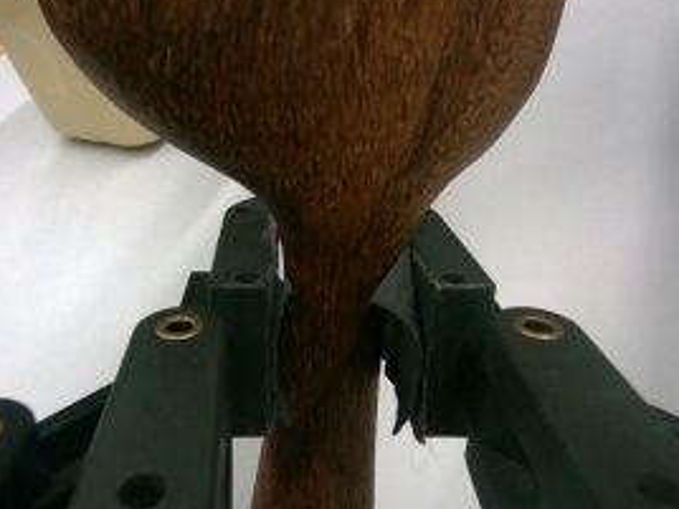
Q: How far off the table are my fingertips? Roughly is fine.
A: 3 in
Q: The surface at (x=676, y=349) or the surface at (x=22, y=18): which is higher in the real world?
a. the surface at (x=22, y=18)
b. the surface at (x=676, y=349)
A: a
